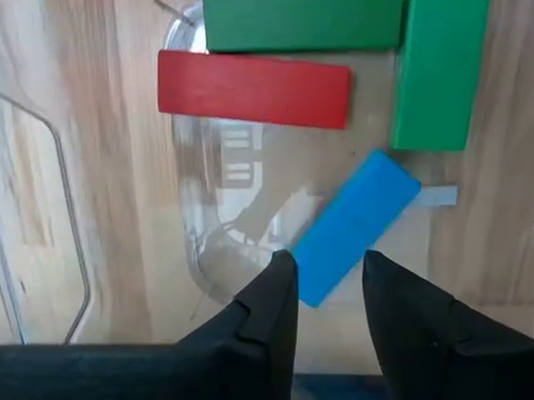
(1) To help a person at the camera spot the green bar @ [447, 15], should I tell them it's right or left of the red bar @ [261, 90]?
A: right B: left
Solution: A
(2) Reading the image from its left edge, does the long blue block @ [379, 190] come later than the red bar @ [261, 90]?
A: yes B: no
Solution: A
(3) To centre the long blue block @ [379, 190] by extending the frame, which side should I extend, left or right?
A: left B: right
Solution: B
